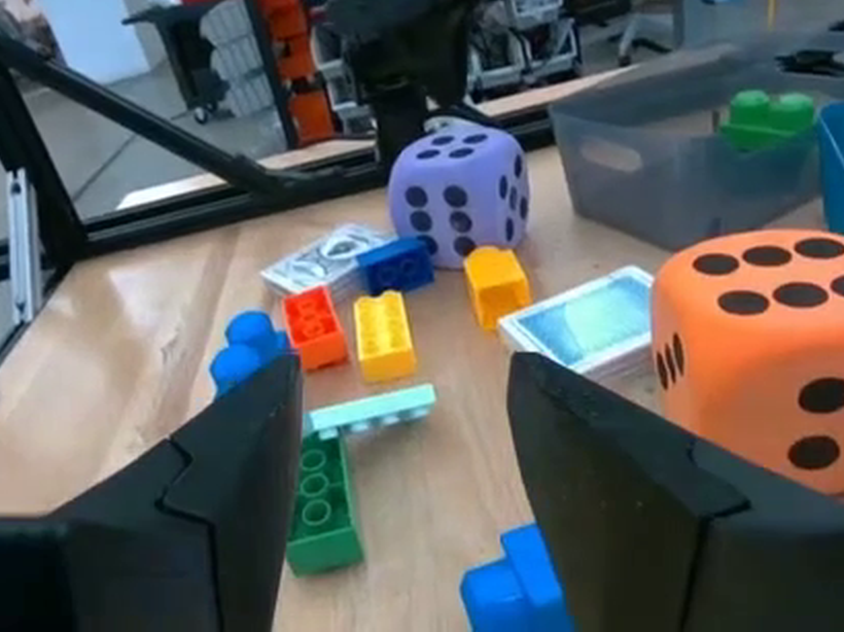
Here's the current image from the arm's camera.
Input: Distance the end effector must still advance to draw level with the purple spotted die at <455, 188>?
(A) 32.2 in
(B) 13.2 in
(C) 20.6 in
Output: B
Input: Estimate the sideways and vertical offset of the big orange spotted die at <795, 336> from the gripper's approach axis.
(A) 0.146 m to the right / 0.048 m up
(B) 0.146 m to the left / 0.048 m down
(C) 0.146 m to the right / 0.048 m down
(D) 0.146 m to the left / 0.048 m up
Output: C
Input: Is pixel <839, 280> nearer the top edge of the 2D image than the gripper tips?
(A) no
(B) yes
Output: B
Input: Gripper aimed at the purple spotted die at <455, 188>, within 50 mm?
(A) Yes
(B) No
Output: B
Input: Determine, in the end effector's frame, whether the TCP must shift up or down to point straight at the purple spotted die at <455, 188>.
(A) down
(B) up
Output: A
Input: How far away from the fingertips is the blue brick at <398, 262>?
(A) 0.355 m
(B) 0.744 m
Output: A
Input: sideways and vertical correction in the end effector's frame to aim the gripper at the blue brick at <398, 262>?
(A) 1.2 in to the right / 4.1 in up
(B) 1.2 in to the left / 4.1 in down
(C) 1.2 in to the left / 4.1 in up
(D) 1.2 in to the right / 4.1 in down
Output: D
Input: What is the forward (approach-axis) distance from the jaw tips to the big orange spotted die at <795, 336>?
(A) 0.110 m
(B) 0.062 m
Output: A
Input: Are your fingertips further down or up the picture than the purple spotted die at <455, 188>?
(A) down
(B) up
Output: A
